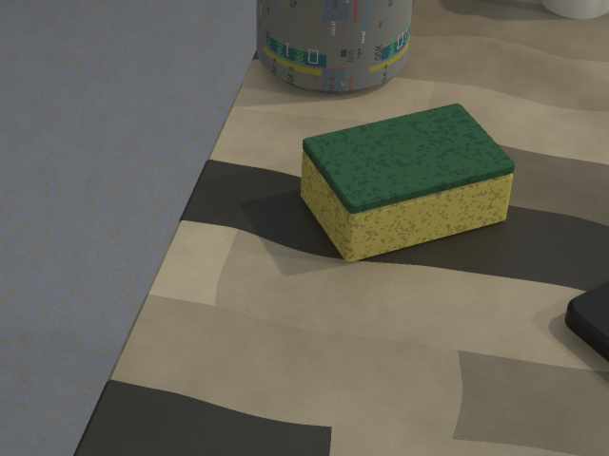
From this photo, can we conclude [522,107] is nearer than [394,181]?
No

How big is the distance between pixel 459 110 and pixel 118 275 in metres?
1.114

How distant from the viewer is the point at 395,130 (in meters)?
0.619

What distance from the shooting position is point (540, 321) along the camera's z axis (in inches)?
22.43

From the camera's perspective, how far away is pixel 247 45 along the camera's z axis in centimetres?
215.5

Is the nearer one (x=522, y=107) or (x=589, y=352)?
(x=589, y=352)

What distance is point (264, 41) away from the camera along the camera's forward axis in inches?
27.84

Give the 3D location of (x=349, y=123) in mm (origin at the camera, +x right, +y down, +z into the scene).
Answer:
(25, -57, 686)

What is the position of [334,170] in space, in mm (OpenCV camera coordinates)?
(14, -27, 593)

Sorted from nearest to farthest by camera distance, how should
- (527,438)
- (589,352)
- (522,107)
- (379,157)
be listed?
(527,438) → (589,352) → (379,157) → (522,107)

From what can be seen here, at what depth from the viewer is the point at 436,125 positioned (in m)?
0.623

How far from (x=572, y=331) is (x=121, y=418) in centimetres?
20.4

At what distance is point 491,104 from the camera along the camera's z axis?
70.4 cm

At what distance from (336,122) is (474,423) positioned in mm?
223

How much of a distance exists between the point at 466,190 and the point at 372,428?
13.8cm

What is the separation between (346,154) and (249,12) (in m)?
1.678

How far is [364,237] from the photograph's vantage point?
0.588 metres

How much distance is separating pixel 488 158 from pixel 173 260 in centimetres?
15.9

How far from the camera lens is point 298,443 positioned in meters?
0.511

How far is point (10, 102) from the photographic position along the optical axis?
6.569 ft

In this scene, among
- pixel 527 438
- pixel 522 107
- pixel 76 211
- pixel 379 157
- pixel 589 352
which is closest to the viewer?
pixel 527 438

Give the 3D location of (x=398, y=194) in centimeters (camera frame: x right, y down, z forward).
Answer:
(4.4, -1.6, 58.1)
